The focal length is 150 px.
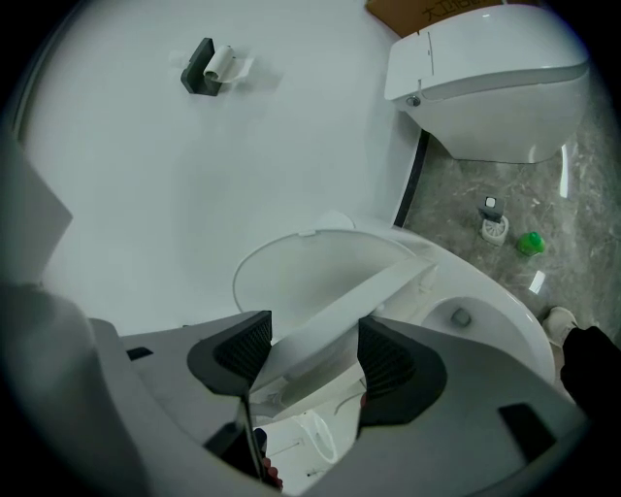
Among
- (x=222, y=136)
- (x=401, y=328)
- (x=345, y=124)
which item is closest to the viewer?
(x=401, y=328)

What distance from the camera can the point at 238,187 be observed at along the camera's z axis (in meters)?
0.441

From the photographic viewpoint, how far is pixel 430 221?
628 millimetres

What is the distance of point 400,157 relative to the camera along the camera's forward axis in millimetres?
602

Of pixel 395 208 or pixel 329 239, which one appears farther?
pixel 395 208

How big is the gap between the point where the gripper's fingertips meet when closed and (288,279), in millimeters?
183

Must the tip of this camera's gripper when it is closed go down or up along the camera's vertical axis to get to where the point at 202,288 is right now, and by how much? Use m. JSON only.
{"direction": "down", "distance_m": 0.133}

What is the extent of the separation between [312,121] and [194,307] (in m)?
0.900

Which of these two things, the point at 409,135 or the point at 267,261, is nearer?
the point at 267,261

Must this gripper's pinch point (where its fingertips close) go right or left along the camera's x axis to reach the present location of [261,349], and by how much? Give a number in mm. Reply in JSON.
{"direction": "left", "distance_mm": 25}

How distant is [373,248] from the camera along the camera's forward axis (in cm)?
28.8

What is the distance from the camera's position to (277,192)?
0.491 meters

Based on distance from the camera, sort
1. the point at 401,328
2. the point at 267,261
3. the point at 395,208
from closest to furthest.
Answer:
1. the point at 401,328
2. the point at 267,261
3. the point at 395,208

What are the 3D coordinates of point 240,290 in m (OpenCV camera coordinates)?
(-0.146, 0.096, 0.278)

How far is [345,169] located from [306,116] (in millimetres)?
246

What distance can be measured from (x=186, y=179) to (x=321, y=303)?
549mm

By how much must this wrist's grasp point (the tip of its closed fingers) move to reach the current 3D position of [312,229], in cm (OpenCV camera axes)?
(1.0, -7.9, 15.1)

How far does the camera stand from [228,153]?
1.273 feet

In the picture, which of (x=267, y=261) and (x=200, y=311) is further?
(x=200, y=311)

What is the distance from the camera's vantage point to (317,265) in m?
0.284

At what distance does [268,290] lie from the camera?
287 mm

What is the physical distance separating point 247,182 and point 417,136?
0.887 metres

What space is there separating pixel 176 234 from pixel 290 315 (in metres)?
0.485

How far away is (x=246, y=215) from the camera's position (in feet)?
1.589

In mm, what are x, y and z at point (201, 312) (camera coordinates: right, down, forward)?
(-509, 315, 553)

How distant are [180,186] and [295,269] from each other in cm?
46.8

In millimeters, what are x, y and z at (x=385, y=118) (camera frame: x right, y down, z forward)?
(336, -566, 499)
